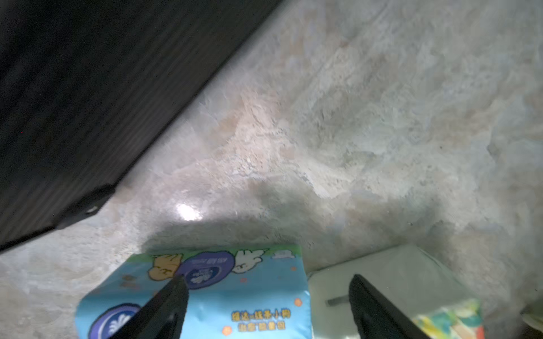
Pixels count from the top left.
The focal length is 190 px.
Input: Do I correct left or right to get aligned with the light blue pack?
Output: Left.
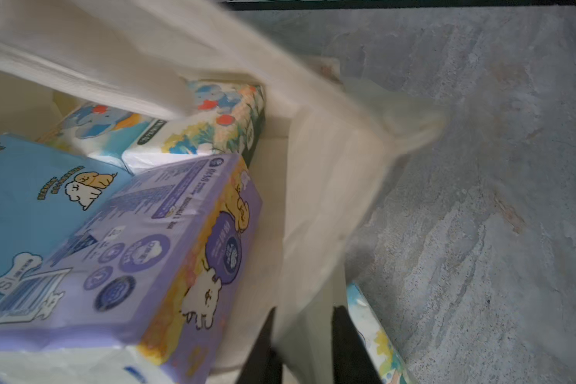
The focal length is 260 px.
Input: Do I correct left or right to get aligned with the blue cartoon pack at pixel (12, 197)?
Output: Left.
